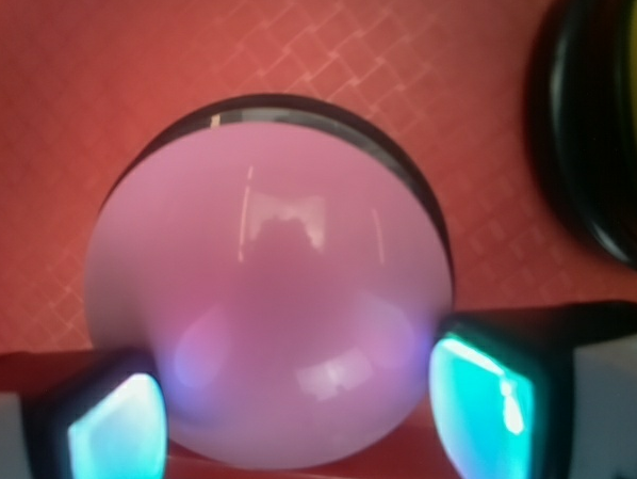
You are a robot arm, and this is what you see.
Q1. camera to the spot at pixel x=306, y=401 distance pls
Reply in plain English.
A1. Somewhere near 6.7 cm.

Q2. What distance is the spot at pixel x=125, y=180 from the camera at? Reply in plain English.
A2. It's roughly 5.9 cm from the lens.

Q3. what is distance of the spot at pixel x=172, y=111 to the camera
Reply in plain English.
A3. 8.7 cm, roughly.

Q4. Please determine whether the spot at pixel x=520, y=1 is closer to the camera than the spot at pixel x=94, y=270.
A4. no

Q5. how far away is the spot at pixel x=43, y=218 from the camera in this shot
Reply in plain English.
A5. I'd estimate 9.0 cm.

